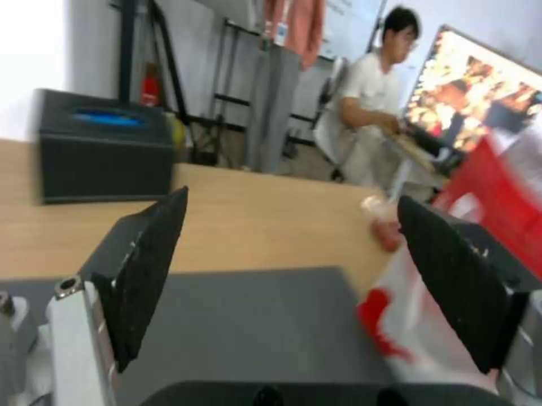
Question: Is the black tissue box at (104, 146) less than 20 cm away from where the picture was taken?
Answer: no

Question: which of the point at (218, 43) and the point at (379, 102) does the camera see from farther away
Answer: the point at (218, 43)

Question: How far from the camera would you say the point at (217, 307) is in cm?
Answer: 42.2 cm

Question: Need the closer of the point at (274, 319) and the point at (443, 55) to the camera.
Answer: the point at (274, 319)

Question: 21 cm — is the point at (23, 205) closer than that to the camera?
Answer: no

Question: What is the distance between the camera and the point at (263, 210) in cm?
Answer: 64.8 cm

